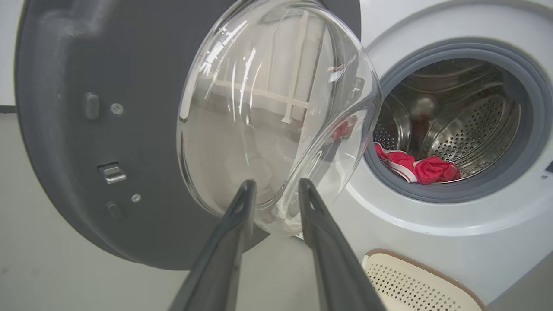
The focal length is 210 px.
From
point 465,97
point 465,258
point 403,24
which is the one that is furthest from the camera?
point 465,97

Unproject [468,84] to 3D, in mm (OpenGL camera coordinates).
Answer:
(594, 258, -628)

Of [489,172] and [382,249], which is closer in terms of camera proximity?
[489,172]

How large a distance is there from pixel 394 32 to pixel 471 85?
43.2 centimetres

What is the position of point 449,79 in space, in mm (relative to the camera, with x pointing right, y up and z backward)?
(544, 279, -640)

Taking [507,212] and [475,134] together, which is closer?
[507,212]

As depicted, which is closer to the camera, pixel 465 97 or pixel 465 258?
pixel 465 258

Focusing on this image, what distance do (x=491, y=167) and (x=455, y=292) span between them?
32.0cm

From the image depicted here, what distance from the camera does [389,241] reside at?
22.16 inches

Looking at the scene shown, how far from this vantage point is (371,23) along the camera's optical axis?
39.6 centimetres

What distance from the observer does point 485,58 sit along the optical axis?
1.140ft

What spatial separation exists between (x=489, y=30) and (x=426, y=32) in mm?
95

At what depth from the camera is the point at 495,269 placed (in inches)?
18.23

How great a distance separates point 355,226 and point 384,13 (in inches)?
19.92

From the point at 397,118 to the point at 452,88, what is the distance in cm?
18.1

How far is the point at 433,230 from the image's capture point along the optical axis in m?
0.506

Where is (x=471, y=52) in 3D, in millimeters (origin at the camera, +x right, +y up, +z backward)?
(349, 208, -357)

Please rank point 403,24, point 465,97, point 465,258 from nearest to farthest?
point 403,24 < point 465,258 < point 465,97

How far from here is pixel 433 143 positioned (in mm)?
741

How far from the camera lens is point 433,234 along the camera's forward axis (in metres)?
0.502

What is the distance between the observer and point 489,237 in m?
0.445

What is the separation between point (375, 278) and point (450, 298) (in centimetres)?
17.8

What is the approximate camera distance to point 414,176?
0.541 meters
